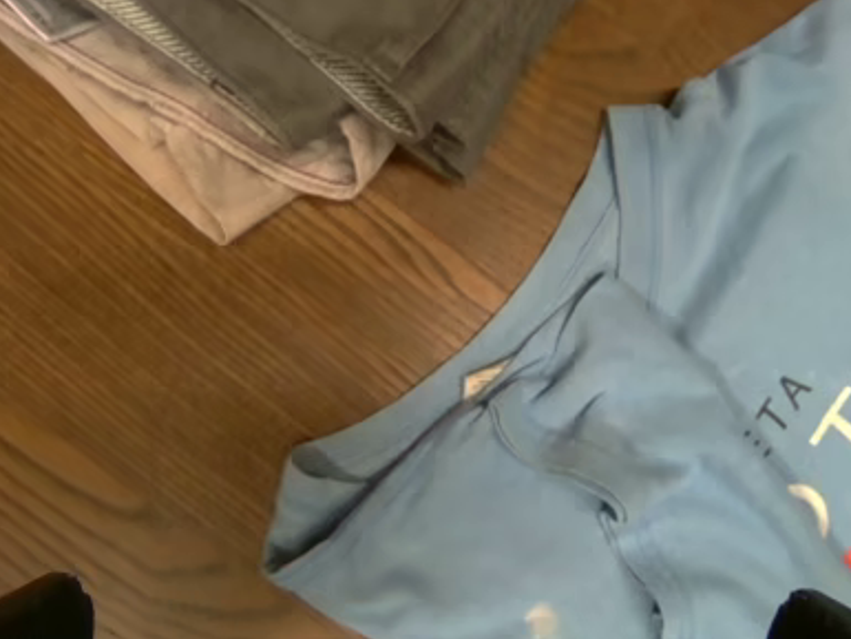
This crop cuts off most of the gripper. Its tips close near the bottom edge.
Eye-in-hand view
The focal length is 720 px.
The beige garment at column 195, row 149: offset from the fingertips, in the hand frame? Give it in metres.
0.093 to the left; 0.024 up; 0.214 forward

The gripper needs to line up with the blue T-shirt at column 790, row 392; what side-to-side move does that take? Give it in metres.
0.156 to the right

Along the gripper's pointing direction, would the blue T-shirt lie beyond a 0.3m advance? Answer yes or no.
No.

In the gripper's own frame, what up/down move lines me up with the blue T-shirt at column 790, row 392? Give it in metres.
0.078 down

